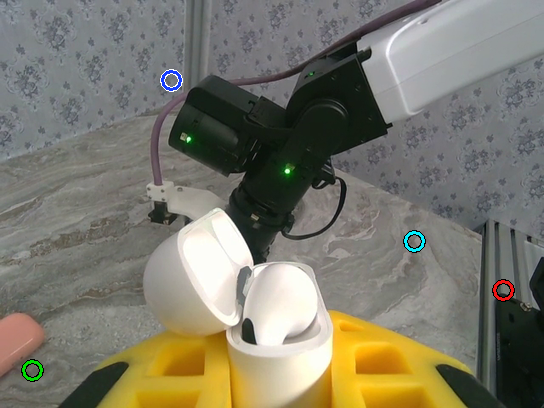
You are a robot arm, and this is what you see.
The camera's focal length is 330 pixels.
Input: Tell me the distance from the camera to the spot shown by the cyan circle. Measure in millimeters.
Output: 550 mm
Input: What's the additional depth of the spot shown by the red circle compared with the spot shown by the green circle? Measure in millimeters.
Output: 201 mm
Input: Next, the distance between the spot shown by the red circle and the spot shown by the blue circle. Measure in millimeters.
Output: 785 mm
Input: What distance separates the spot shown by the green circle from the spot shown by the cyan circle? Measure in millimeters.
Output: 525 mm
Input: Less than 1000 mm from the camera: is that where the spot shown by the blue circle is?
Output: Yes
